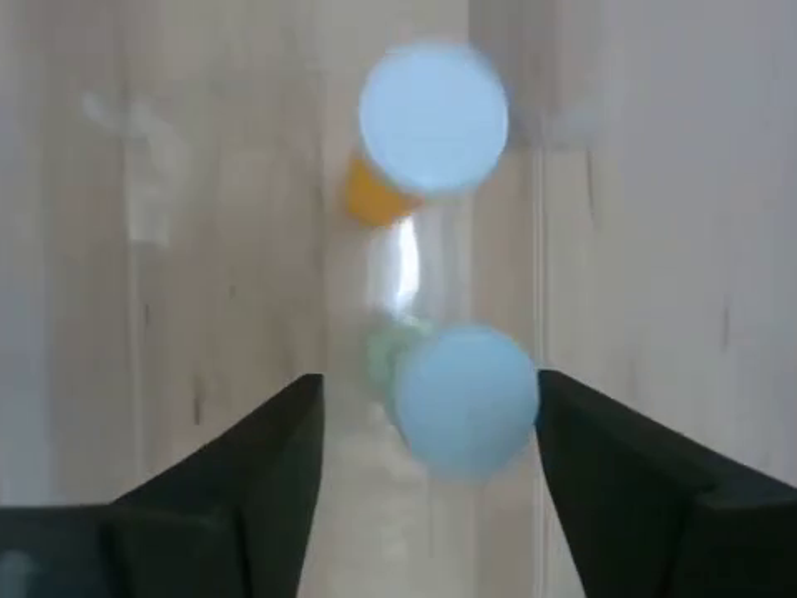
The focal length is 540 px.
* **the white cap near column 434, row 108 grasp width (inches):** 1.0
